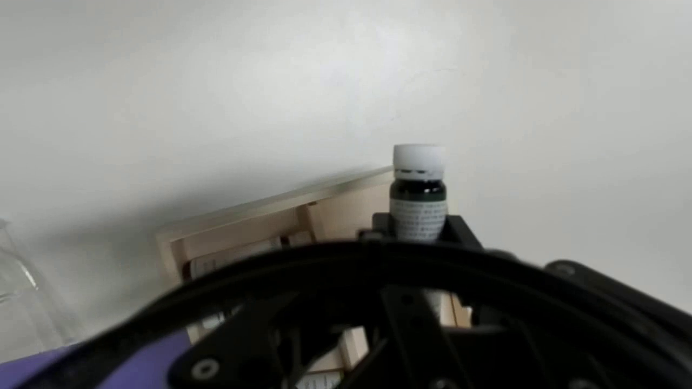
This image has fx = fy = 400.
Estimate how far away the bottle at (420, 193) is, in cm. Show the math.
Actual span ≈ 2.2 cm
Opposite edges: (390, 193), (446, 193)
Span in the image = 446 - 390 = 56 px
Depth = focal length × actual span / span in the image = 400 × 2.2 / 56 = 15.7 cm
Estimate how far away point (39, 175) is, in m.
0.23
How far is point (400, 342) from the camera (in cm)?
8.1
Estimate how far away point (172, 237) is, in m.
0.23
